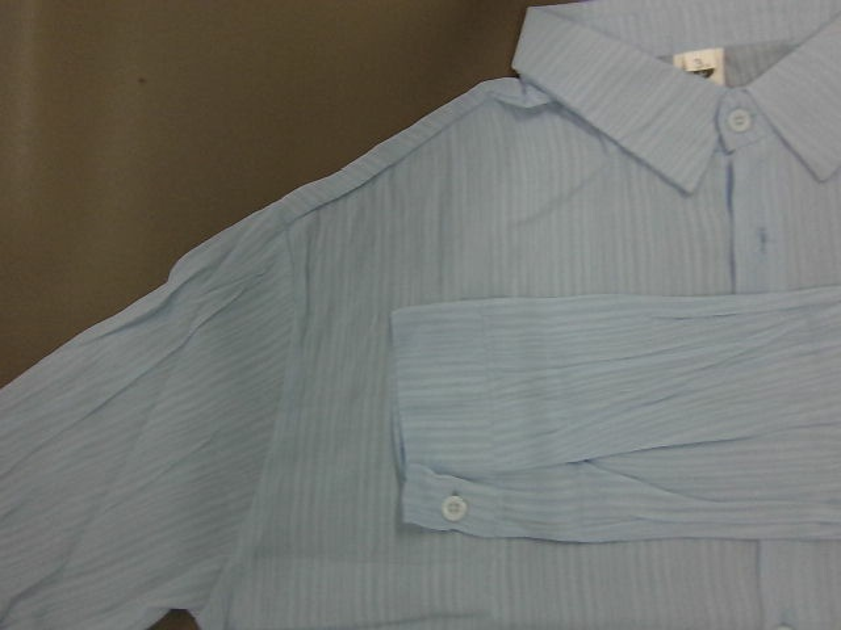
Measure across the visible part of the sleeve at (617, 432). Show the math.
Actual size ≈ 12.1 cm
Opposite edges: (616, 295), (618, 539)
Size in pixels = sqrt((618 - 616)^2 + (539 - 295)^2) = 244 px
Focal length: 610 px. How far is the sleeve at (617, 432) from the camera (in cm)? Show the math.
Depth = focal length * actual size / size in pixels = 610 * 12.1 / 244 = 30.2 cm
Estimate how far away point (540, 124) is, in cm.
34.0
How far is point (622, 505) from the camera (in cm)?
29.7
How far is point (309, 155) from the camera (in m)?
0.36
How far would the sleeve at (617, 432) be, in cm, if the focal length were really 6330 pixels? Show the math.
Depth = focal length * actual size / size in pixels = 6330 * 12.1 / 244 = 313.9 cm
